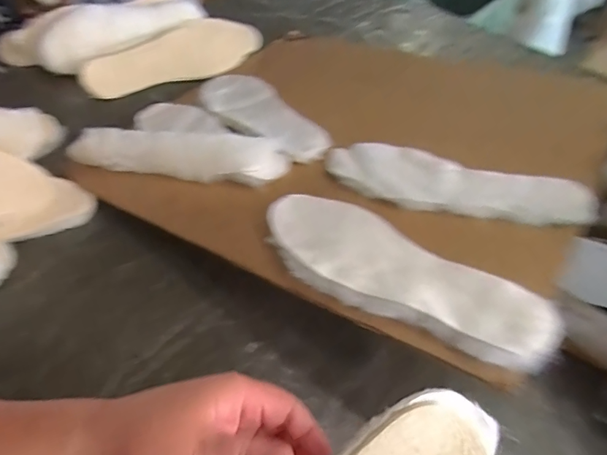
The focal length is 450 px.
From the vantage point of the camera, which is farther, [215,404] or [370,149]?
[370,149]

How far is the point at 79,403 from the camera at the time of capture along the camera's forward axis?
10.95 inches

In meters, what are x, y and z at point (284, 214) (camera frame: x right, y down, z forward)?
(-0.020, -0.014, 0.471)

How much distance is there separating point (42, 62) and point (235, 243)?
1.620 ft

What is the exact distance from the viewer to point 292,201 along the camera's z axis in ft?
1.58

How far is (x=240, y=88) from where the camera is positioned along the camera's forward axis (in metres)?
0.70

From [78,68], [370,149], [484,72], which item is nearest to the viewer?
[370,149]

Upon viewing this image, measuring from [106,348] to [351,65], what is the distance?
653mm

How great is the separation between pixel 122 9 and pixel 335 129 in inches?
17.66

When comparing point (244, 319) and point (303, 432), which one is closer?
point (303, 432)

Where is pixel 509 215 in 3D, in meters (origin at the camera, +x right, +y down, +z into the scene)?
(0.210, -0.012, 0.455)

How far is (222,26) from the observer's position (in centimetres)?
81.1

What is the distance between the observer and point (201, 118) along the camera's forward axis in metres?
0.65

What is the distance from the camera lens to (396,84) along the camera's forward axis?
89.9 cm

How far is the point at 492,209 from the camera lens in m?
0.46

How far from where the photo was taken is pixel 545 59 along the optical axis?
87.2 centimetres

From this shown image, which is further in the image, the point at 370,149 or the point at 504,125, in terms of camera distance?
the point at 504,125

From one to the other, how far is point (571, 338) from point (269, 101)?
0.49 meters

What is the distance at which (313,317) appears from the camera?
0.48 m

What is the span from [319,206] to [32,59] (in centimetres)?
57.2

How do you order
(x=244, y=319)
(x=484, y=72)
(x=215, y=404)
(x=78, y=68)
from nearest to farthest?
(x=215, y=404), (x=244, y=319), (x=78, y=68), (x=484, y=72)

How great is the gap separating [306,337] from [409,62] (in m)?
0.62

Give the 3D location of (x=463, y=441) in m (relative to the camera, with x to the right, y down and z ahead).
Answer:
(0.090, 0.120, 0.251)
